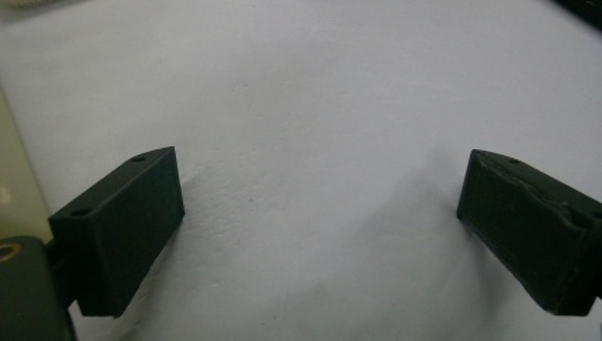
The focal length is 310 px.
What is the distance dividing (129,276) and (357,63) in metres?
0.110

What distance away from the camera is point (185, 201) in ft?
0.333

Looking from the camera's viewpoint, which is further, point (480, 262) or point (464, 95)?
point (464, 95)

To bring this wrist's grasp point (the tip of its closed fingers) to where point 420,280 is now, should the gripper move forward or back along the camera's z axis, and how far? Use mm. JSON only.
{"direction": "back", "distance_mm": 17}

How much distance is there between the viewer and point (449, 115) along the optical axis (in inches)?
4.75

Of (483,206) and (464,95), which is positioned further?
(464,95)

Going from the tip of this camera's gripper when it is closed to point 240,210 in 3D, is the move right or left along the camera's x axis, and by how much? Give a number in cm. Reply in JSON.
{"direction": "left", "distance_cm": 3.0}

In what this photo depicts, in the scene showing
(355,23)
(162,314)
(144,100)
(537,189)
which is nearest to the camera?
(537,189)

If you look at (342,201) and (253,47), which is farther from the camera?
(253,47)

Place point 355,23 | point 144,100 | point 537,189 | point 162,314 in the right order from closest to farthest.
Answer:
1. point 537,189
2. point 162,314
3. point 144,100
4. point 355,23

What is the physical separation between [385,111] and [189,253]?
3.40 inches

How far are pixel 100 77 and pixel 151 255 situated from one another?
0.084 meters

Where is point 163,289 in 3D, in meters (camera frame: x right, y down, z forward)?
(-0.040, 0.035, 0.090)

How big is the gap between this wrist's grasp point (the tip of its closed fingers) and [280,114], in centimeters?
3.0

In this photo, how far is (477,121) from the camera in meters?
0.120

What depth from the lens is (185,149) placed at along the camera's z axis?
0.109 m

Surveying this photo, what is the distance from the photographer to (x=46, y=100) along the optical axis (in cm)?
11.4

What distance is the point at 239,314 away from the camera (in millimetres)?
88

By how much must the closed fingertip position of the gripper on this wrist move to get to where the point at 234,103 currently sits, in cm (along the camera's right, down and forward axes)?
(-3.5, -2.8, 0.6)

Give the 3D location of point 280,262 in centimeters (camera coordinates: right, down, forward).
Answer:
(-0.6, 2.8, 9.5)

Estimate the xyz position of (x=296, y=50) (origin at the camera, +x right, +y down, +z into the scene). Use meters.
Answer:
(-0.002, -0.051, 0.130)

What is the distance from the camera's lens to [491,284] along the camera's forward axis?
0.310ft

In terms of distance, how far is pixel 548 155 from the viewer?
11.5 centimetres

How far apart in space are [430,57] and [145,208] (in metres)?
0.125

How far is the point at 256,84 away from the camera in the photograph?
122 mm

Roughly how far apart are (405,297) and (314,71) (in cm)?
8.9

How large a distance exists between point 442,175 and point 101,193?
4.04 inches
